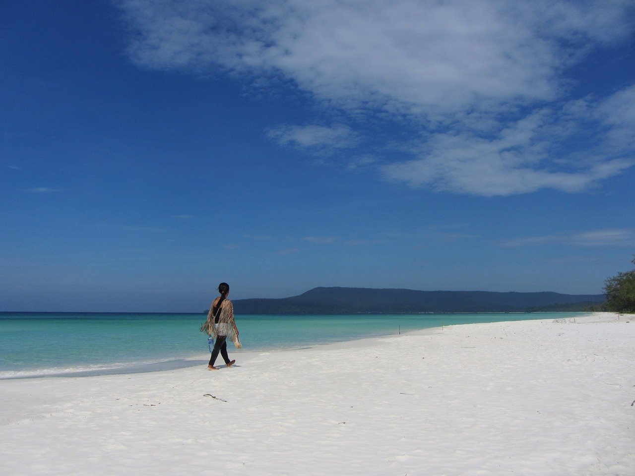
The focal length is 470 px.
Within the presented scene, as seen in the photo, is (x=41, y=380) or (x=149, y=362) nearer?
(x=41, y=380)

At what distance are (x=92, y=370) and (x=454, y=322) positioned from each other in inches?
2106

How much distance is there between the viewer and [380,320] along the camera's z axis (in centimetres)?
7838

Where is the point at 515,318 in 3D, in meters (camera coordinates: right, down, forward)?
(31.22, 12.70, 73.38)

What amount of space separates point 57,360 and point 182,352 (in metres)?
4.50

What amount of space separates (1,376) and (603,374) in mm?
15034

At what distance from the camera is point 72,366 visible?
1506 centimetres

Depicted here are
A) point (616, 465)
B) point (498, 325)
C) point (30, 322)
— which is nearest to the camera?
point (616, 465)

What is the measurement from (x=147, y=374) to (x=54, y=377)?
9.09ft

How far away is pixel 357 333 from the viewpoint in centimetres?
3369

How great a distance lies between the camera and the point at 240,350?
18797mm

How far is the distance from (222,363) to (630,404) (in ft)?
32.6

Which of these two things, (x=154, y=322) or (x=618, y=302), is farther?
(x=154, y=322)

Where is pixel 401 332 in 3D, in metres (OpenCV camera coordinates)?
(5.82, 6.58, 32.44)

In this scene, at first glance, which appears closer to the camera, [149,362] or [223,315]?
[223,315]

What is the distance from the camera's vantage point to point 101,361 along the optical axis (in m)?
16.3

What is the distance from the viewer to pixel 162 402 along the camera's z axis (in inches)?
292

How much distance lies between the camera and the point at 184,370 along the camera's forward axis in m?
11.8

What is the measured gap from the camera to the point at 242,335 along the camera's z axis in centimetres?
3198

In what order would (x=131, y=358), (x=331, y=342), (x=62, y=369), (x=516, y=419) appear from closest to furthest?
(x=516, y=419) → (x=62, y=369) → (x=131, y=358) → (x=331, y=342)

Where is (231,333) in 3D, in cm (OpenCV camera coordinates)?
(-203, 227, 1107)

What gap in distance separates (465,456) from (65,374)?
12073 mm

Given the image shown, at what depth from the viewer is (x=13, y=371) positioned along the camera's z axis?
45.7 ft
